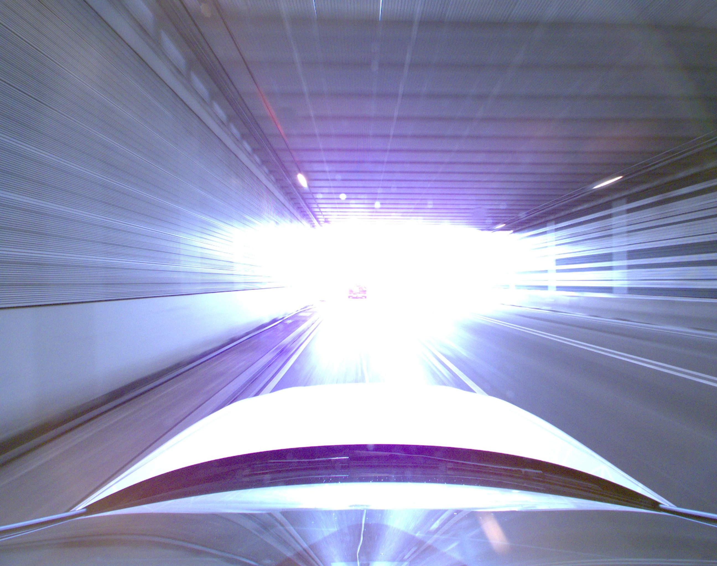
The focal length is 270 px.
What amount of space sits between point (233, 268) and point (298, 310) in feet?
24.0

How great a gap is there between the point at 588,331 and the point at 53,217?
36.3 ft

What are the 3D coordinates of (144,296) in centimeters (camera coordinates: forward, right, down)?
(395, -322, 22)

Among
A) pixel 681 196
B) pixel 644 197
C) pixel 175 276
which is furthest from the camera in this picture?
pixel 644 197

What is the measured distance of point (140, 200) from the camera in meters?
3.88

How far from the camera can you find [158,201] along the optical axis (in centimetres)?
425

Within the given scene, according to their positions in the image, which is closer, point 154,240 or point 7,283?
point 7,283

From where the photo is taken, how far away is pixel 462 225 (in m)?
18.2

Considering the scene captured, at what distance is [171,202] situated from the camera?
15.0 ft

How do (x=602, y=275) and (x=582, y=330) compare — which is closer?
(x=582, y=330)

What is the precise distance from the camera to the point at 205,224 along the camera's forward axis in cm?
562

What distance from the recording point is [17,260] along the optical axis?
2.49 meters

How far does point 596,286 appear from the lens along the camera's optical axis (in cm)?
1271

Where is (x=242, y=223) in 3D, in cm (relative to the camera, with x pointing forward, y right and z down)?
(738, -332, -156)

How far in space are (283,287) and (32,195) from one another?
28.5 ft

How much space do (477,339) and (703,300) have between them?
27.6 feet

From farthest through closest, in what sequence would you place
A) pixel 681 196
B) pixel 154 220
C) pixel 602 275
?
pixel 602 275 > pixel 681 196 > pixel 154 220

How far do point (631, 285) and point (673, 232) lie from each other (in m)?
2.46

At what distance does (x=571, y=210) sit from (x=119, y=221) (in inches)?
717

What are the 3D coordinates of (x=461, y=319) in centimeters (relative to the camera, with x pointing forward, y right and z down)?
(1055, 384, 149)

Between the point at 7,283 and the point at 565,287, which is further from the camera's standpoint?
the point at 565,287

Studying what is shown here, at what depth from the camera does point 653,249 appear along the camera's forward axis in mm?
10267

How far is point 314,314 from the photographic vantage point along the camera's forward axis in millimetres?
12561
